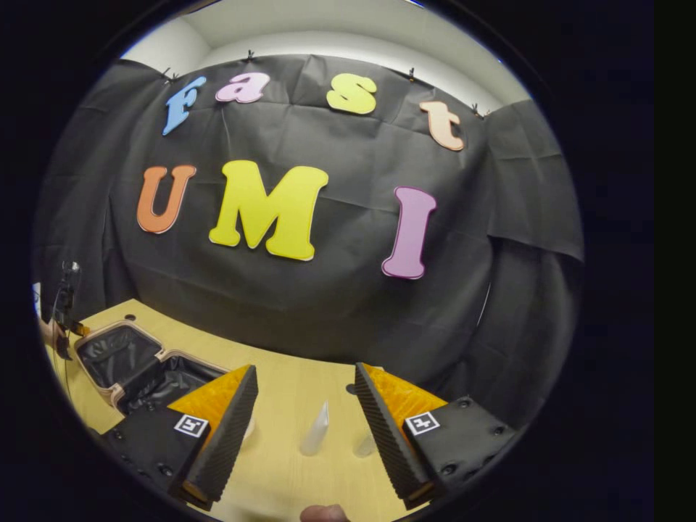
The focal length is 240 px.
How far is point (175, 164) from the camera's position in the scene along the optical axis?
0.593 metres

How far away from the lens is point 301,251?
0.726 m

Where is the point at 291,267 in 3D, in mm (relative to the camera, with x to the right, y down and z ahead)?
(-175, 22, 727)

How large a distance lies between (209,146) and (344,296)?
75.6cm

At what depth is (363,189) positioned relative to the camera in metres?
0.731

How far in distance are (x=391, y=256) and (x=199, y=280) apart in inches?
25.55

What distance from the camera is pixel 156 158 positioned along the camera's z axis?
1.795 ft

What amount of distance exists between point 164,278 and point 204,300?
0.181m

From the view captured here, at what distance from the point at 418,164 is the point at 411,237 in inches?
11.59

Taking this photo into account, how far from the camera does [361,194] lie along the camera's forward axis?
73.1 cm

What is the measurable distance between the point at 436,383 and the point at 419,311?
432 millimetres

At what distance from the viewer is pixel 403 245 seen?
74.9 centimetres

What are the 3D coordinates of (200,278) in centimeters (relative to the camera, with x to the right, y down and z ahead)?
(-49.7, 5.9, 69.6)

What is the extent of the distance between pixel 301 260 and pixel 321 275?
0.261ft

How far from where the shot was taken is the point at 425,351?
2.684 ft

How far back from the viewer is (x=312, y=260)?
28.83 inches

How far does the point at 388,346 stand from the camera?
801mm

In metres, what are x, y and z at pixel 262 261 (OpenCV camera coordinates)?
(-0.265, -0.003, 0.716)
